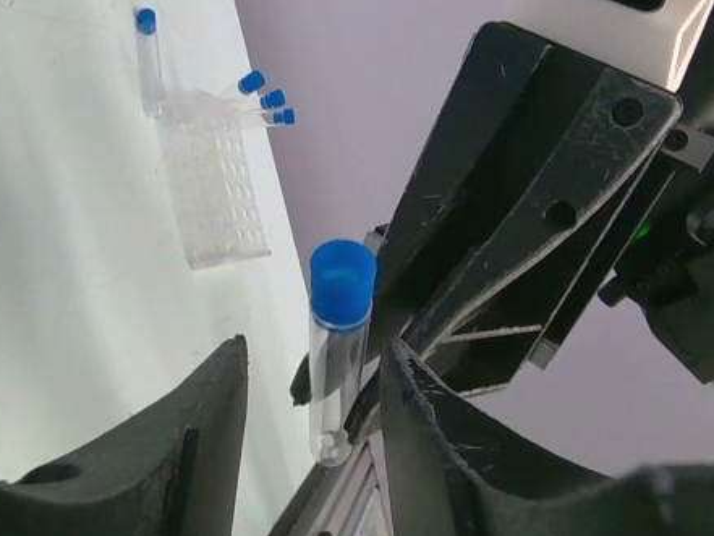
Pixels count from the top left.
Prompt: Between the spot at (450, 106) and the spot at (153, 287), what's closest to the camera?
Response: spot at (450, 106)

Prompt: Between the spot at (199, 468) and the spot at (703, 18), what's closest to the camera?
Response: spot at (199, 468)

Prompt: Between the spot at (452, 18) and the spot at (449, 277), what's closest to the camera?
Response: spot at (449, 277)

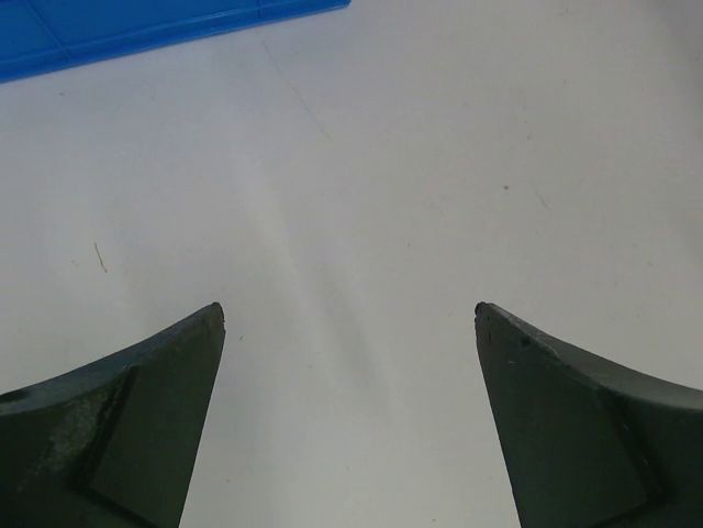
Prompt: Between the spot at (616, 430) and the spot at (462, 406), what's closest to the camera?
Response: spot at (616, 430)

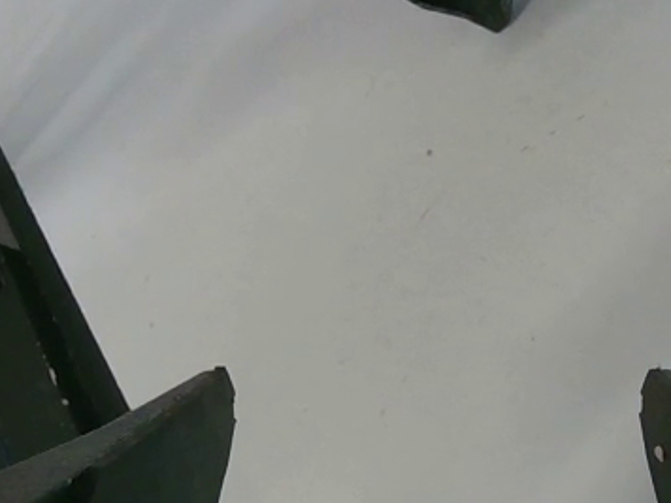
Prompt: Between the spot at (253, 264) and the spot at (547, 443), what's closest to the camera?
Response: spot at (547, 443)

